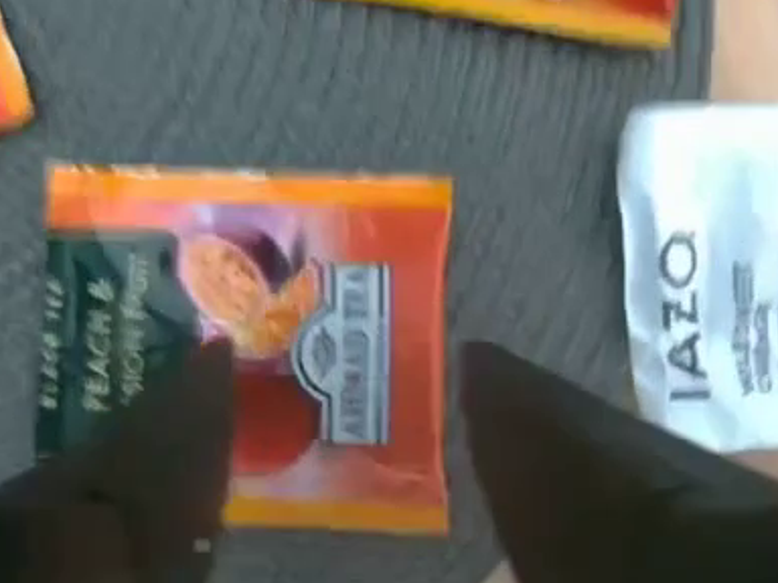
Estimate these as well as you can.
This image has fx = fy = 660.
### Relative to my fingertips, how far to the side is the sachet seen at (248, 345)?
1.8 cm left, more or less.

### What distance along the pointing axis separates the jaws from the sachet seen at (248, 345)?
I'd say 1.0 cm.

